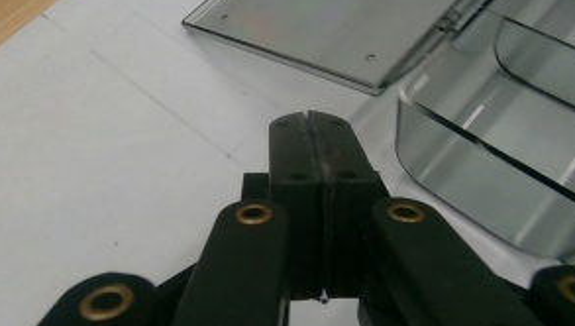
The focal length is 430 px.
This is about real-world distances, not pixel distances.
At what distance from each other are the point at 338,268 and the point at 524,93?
12.0 cm

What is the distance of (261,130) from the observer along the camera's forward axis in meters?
0.177

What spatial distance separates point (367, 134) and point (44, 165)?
14.0 cm

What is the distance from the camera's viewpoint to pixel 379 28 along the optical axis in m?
0.193

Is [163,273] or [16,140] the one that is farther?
[16,140]

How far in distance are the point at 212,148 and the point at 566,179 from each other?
13.0cm

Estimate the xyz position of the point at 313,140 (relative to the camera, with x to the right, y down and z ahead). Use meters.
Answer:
(0.006, -0.006, 0.107)

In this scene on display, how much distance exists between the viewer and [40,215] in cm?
17.3

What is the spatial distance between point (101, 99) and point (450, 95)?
0.505ft

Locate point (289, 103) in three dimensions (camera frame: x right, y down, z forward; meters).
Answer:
(0.001, -0.025, 0.181)

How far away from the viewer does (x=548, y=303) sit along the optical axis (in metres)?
0.061

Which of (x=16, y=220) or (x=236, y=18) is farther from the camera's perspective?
(x=236, y=18)

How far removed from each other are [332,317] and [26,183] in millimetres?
142

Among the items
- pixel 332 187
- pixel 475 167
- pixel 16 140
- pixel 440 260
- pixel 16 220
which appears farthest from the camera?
pixel 16 140

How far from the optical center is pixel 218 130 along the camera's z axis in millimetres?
180

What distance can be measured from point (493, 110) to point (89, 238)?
0.537 feet

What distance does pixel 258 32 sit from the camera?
0.668ft

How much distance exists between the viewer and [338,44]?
192 mm

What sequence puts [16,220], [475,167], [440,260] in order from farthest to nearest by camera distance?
[16,220], [475,167], [440,260]

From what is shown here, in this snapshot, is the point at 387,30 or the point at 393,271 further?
the point at 387,30

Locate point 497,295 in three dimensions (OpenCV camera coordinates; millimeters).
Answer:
(29, 18, 59)

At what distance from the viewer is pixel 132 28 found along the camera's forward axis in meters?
0.219

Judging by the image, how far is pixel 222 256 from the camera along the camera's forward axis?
67 millimetres
